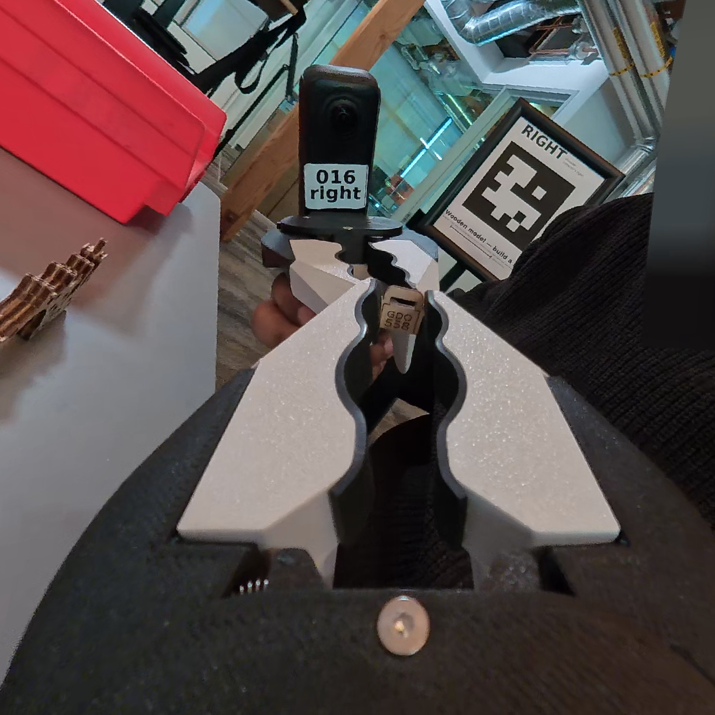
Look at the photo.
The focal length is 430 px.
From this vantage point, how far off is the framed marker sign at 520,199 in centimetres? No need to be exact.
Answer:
77 centimetres
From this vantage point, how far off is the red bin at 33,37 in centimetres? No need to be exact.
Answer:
28 centimetres
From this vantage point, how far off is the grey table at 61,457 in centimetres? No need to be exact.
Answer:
18 centimetres
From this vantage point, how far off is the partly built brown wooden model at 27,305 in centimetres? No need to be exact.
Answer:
18 centimetres
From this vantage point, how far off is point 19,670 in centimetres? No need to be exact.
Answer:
6 centimetres
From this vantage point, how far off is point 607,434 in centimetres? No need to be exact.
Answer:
8 centimetres
